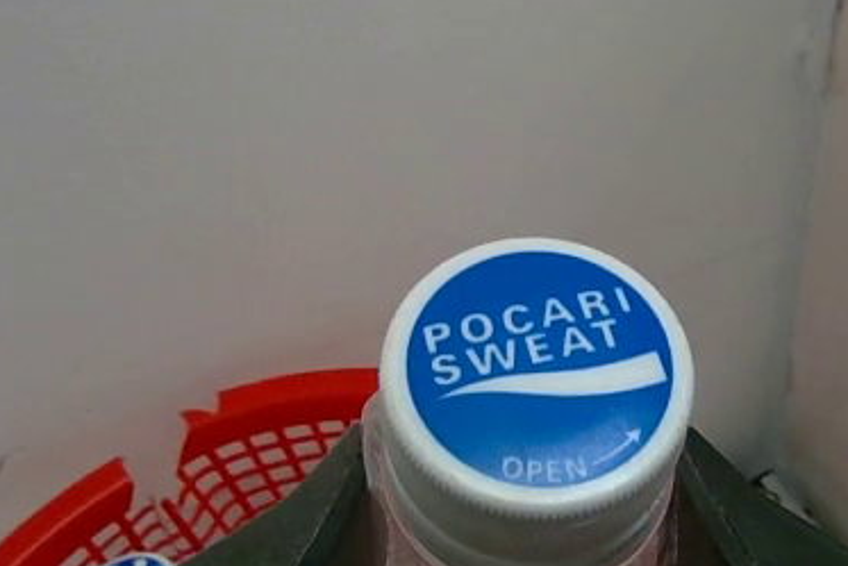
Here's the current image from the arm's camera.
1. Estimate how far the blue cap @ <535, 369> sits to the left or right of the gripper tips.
right: 0.2 centimeters
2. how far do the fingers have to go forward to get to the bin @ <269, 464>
about 8.1 centimeters
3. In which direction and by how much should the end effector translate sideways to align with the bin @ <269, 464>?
left: 8.7 centimeters
